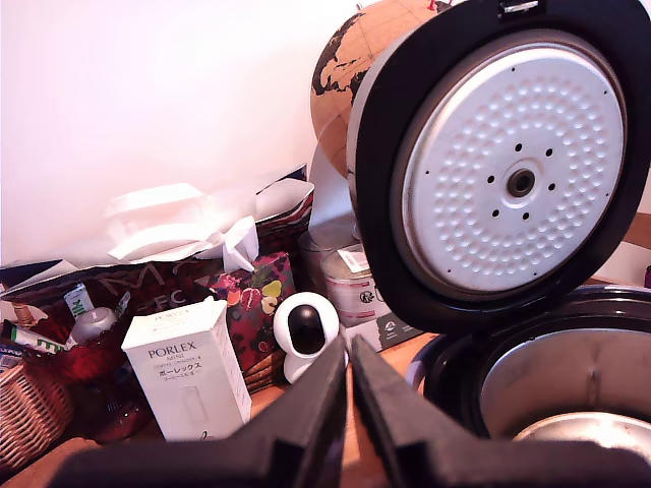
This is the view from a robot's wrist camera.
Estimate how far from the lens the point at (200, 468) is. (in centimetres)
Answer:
About 6 cm.
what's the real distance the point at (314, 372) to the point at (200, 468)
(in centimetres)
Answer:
roughly 5 cm
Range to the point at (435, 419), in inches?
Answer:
3 in from the camera.
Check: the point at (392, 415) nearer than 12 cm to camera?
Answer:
Yes.
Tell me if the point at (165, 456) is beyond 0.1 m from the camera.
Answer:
No.
